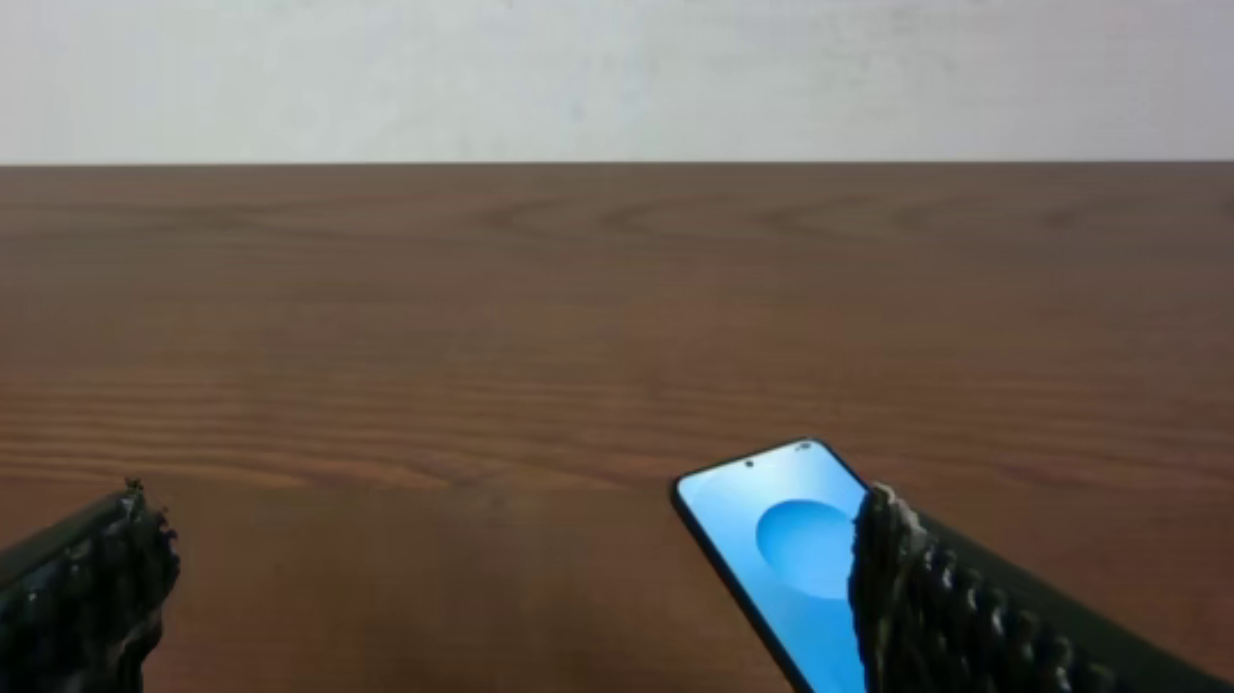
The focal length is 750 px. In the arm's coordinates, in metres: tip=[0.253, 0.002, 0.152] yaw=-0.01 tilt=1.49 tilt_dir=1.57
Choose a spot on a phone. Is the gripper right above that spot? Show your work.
Phone: pixel (768, 507)
Where the gripper would land: below the image
Error right in the image ≈ 0.096 m
Error up in the image ≈ 0.144 m
Image right, in the arm's axes = (cos(yaw), sin(yaw)) = (cos(-0.01), sin(-0.01)) = (1.000, -0.010)
Image up, in the arm's axes = (-sin(yaw), cos(yaw)) = (0.010, 1.000)
Move = error right · image right + error up · image up = 0.096 · (1.000, -0.010) + 0.144 · (0.010, 1.000) = (0.097, 0.143) m
Goal = tip + move = (0.253, 0.002) + (0.097, 0.143) = (0.350, 0.145) m
Distance to move = √(0.097² + 0.143²) = 0.173 m
Lined up (within 0.02 m)? 0.173 ≥ 0.02, so no
